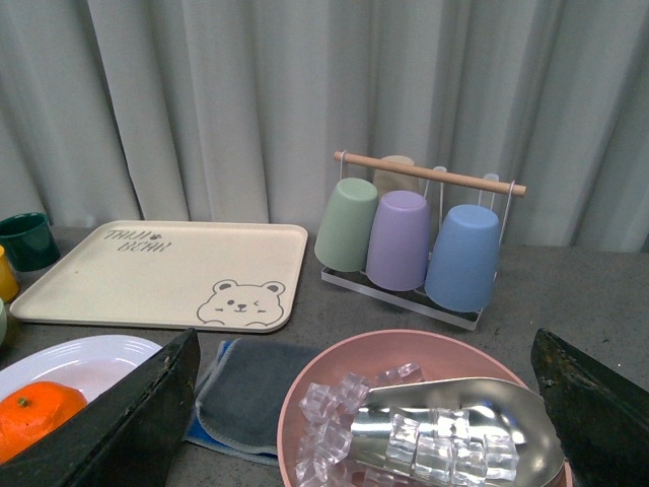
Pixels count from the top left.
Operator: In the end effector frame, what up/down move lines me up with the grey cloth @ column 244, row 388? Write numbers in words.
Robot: down twenty-seven centimetres
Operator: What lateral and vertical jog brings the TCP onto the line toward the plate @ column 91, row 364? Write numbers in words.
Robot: left twenty-seven centimetres and down twenty-six centimetres
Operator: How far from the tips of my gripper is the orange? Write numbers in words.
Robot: thirty-eight centimetres
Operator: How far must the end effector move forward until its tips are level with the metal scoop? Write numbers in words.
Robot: twelve centimetres
